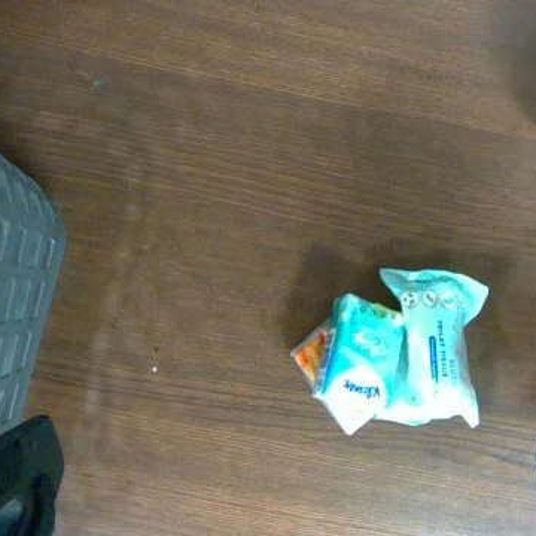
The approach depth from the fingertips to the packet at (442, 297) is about twenty-four centimetres.
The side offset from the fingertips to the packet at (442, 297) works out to ten centimetres to the right.
